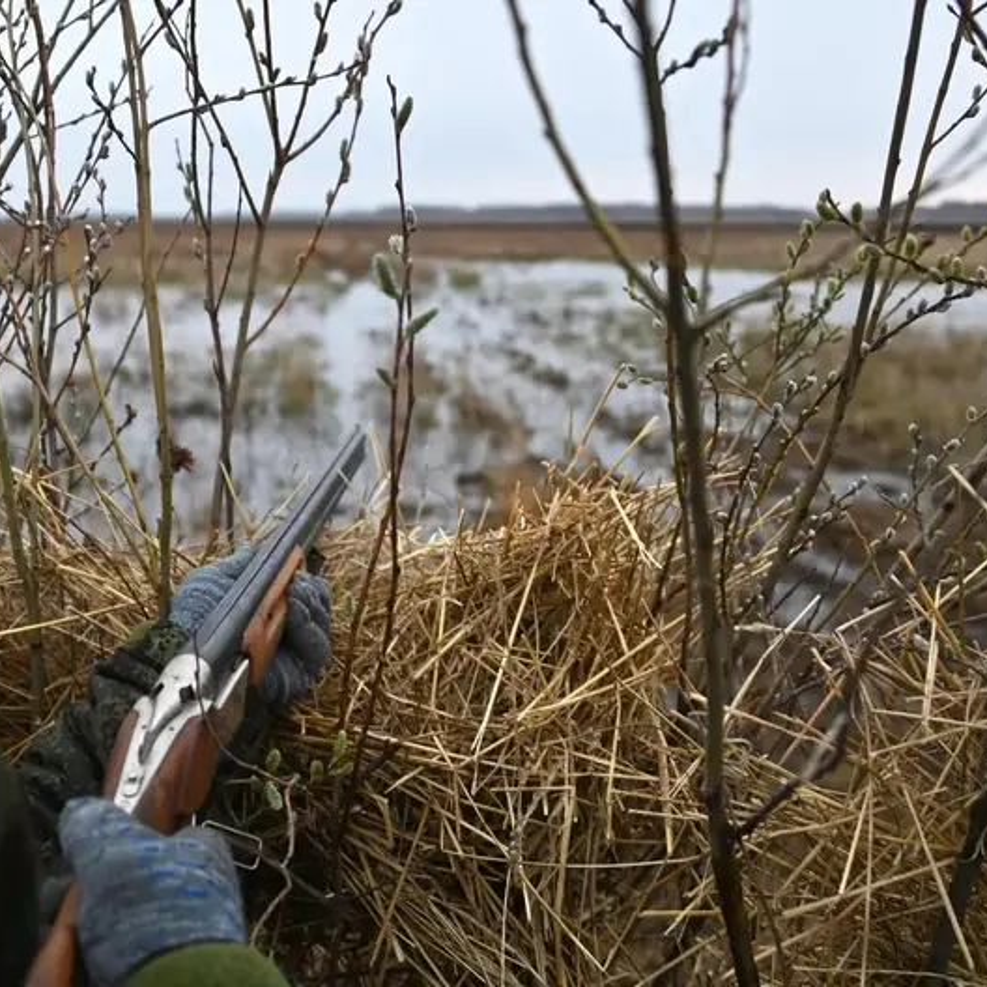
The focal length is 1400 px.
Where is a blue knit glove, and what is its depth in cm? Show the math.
Location: (144, 888)
Endpoints: (64, 851), (243, 935)
Size in the image = √((243 − 64)² + (935 − 851)²) = 198 px
Physical size ≈ 11.0 cm
Depth = focal length × physical size / size in the image = 1400 × 11.0 / 198 = 77.8 cm
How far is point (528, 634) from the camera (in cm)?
88.5
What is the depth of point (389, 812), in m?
0.838
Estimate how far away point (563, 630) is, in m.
0.880
